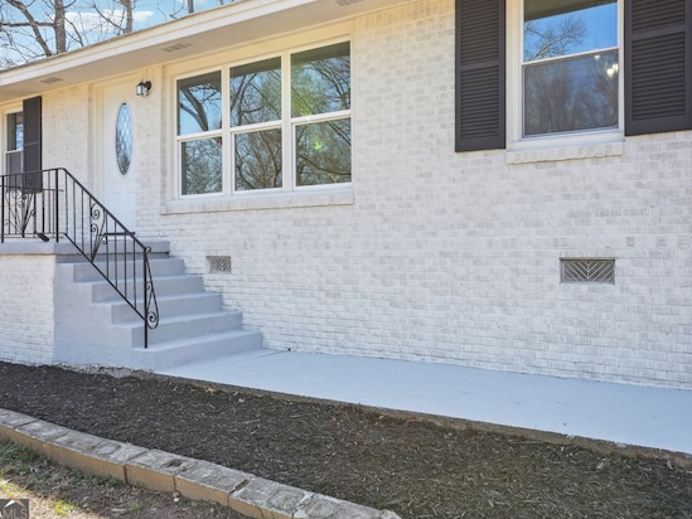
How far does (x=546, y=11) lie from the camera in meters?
4.79

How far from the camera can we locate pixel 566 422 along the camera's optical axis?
3374 mm

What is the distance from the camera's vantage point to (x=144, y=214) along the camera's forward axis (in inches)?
284

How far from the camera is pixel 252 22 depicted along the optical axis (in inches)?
224

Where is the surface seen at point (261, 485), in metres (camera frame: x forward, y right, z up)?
(2.64, -0.40, -1.08)

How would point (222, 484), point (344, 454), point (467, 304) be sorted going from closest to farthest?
point (222, 484) < point (344, 454) < point (467, 304)

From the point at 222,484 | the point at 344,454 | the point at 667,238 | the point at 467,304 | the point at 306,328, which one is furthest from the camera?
the point at 306,328

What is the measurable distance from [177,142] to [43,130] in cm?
252

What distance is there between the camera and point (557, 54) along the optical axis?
473 cm

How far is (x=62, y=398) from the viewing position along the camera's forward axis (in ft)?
14.8

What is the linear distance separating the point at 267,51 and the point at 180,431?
447 cm

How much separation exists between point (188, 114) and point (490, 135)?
408cm

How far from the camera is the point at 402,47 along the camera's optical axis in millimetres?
5365

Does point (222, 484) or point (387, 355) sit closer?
point (222, 484)

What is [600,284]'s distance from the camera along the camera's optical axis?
14.9 ft

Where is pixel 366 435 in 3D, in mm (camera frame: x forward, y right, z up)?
(3437, 126, -1092)

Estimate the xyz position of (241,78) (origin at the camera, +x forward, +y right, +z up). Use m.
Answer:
(6.68, -1.26, 2.18)

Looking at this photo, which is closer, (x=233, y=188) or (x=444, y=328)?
(x=444, y=328)

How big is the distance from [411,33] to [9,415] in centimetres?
463

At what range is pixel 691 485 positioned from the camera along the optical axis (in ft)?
8.68

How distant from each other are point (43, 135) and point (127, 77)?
1808 mm

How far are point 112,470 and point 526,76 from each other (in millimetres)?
4408

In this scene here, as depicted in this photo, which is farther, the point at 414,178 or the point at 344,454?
the point at 414,178
